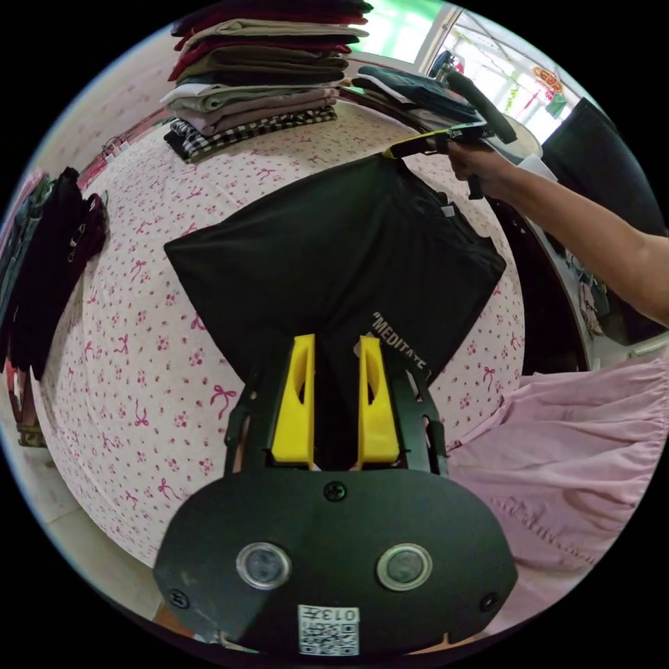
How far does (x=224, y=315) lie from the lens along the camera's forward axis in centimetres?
20.0

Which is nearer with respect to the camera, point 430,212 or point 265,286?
point 265,286

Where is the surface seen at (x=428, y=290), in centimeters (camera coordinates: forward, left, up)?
(23.9, -12.3, 6.4)

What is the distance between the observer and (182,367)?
189mm

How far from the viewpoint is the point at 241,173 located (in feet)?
0.829

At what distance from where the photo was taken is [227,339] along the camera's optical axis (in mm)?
199

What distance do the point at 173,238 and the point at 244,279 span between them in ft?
0.549

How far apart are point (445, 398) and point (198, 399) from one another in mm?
308

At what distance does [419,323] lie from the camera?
23.0 centimetres

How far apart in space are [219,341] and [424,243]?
300mm

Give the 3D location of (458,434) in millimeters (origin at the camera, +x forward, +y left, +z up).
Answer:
(226, -172, -134)

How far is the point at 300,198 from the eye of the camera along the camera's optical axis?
0.795 ft

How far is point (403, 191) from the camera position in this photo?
27.3 centimetres

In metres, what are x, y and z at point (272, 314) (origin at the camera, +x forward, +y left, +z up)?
(0.209, 0.071, 0.027)

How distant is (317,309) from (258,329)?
0.224ft

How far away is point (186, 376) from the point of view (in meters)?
0.189

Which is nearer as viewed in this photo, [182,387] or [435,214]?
[182,387]

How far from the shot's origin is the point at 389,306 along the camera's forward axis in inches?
8.98

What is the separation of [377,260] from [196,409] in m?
0.284

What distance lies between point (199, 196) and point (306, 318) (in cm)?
30.2
